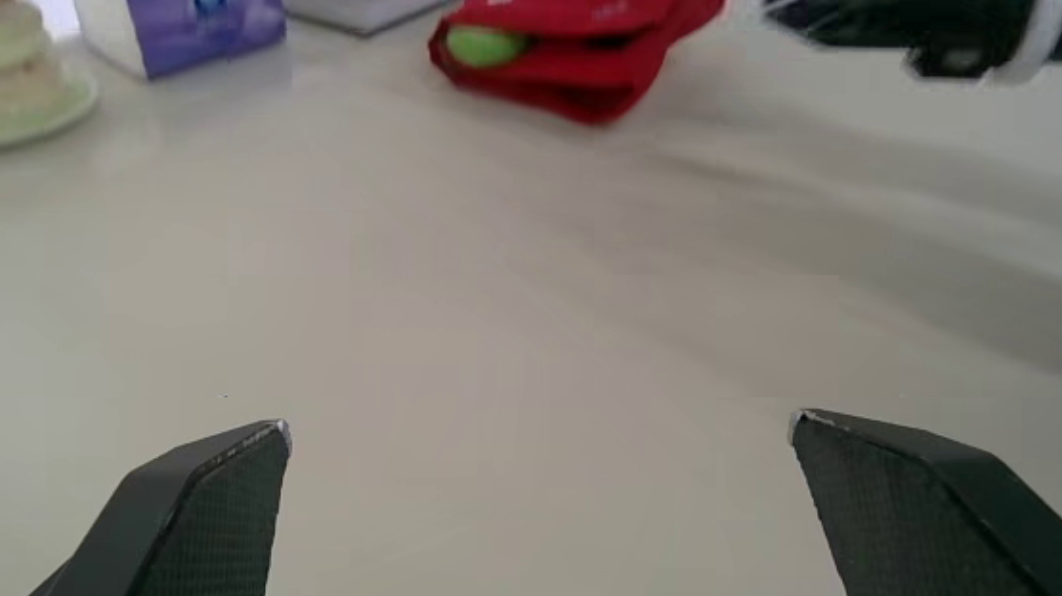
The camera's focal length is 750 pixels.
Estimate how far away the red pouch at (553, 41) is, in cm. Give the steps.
Physical size ≈ 19.4 cm
Edge pixels: (433, 63), (719, 13)
Apparent size = √((719 - 433)² + (63 - 13)²) = 290 px
Distance = focal length × physical size / apparent size = 750 × 19.4 / 290 = 50.2 cm
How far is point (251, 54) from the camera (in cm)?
52.9
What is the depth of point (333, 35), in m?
0.566
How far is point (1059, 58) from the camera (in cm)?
31.6
